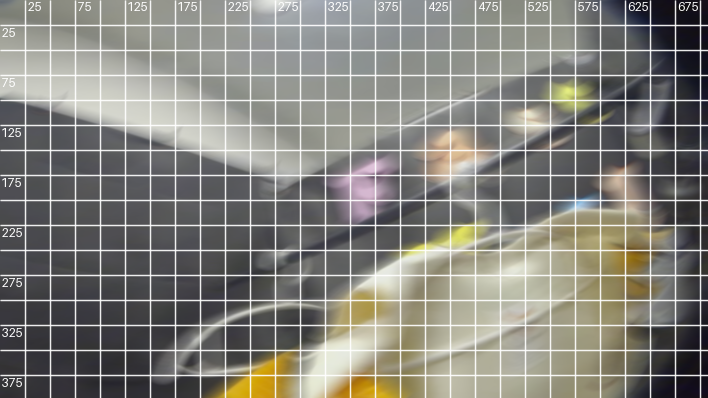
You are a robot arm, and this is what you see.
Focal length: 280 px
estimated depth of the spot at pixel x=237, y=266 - 973 millimeters
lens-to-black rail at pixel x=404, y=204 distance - 319 millimeters
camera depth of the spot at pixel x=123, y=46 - 1181 millimeters
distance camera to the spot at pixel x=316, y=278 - 1069 millimeters
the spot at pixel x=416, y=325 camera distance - 182 millimeters
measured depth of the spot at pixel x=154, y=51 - 1358 millimeters
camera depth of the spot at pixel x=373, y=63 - 2062 millimeters
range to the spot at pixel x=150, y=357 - 477 millimeters
